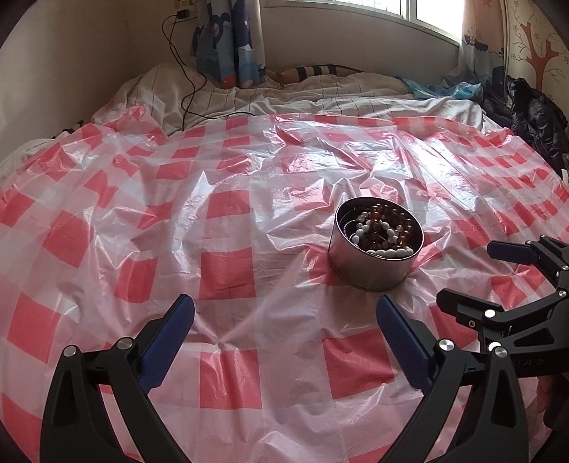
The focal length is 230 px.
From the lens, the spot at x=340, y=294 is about 21.0 cm away.
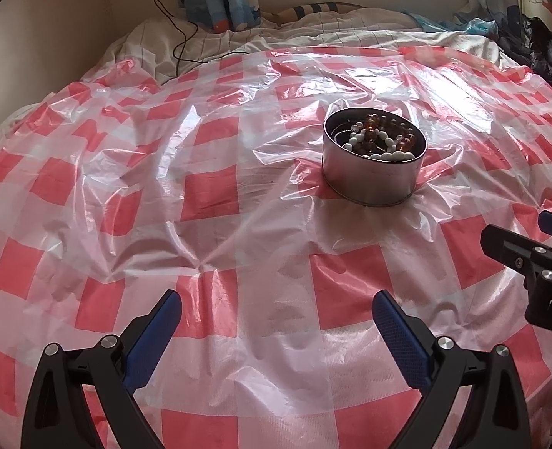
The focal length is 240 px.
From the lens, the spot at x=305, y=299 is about 15.6 cm away.
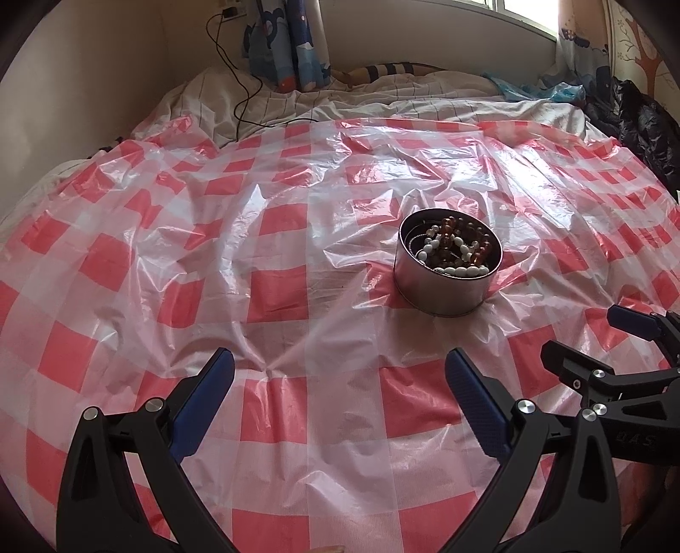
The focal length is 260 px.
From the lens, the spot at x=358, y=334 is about 20.9 cm away.
